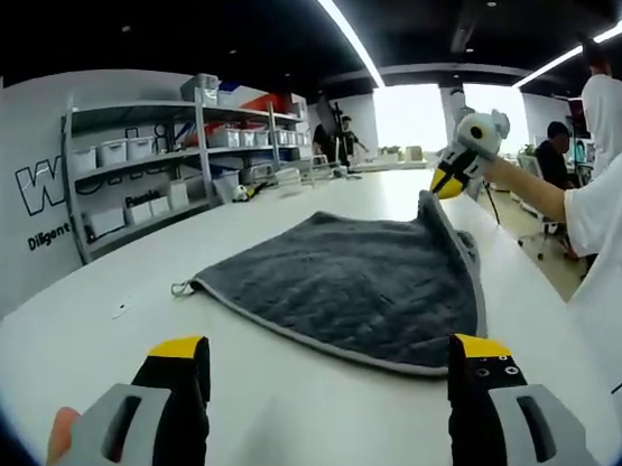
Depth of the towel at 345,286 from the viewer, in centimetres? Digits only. 27.0
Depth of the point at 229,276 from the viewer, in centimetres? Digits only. 32.7
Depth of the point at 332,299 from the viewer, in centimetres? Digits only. 24.7
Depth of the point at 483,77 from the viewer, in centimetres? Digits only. 369.2
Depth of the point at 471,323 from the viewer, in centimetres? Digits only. 16.6
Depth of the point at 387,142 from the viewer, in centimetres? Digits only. 568.3
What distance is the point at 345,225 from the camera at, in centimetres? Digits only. 49.8
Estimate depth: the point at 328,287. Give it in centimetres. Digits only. 27.4
